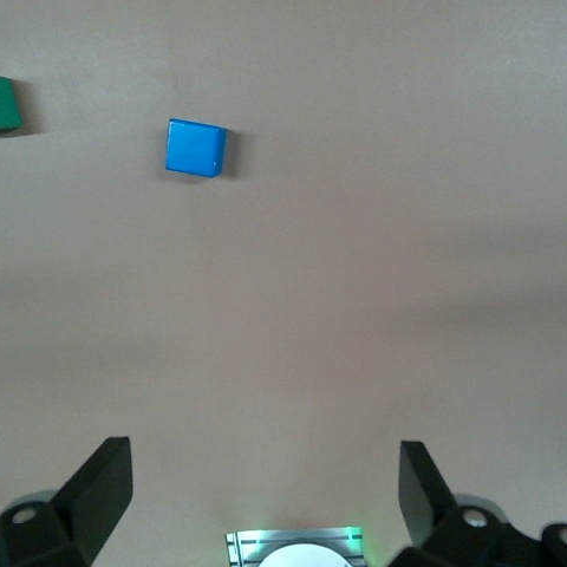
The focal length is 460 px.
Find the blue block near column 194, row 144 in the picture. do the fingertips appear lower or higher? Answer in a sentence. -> The fingertips are lower in the picture.
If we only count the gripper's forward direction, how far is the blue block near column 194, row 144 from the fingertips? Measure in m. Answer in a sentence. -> Measured along the approach axis, the fingertips are short of the blue block near column 194, row 144 by 0.306 m.
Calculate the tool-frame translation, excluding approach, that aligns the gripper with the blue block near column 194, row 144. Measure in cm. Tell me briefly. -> Move the gripper 9.1 cm left and 16.4 cm up.
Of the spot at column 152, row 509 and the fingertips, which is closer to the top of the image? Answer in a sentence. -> The fingertips are nearer the top of the image than the spot at column 152, row 509.
